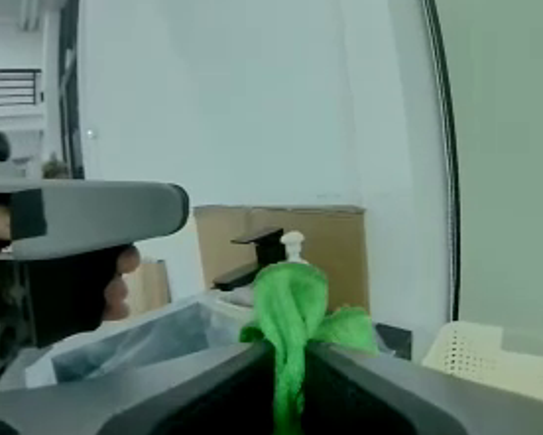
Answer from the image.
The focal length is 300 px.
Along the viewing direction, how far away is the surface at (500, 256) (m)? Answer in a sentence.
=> In this image, the depth of the surface at (500, 256) is roughly 0.518 meters.
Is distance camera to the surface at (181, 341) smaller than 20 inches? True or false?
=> false
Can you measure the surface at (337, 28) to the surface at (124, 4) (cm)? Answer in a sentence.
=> From the surface at (337, 28) to the surface at (124, 4) it is 138.9 centimeters.
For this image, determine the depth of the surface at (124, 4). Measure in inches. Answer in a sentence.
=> The surface at (124, 4) has a depth from the camera of 49.3 inches.
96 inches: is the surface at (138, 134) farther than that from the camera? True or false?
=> false
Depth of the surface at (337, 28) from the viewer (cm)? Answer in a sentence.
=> The surface at (337, 28) sits 49.7 centimeters from the camera.
